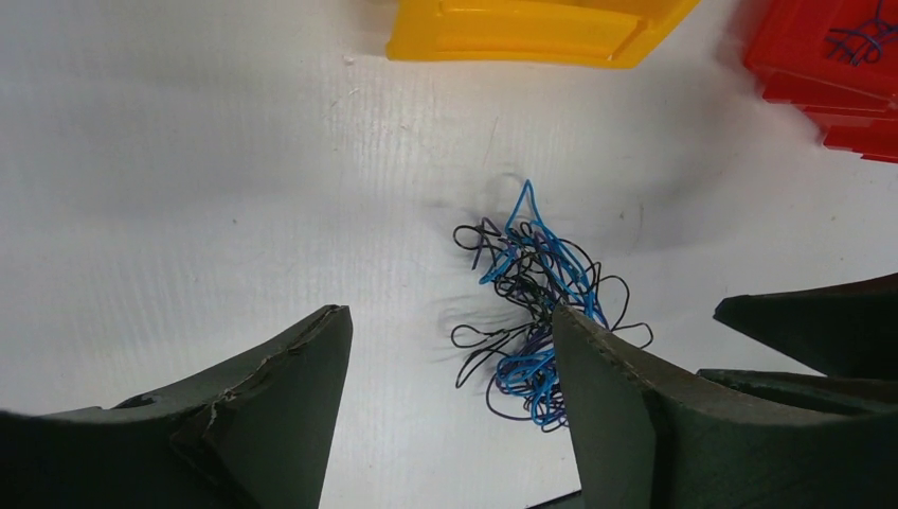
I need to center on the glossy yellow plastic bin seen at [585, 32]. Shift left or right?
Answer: Right, I think.
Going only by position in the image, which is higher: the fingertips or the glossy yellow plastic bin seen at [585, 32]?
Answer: In the image, the glossy yellow plastic bin seen at [585, 32] appears higher than the fingertips.
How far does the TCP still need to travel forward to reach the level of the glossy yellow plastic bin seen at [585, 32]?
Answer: Still 10.8 cm.
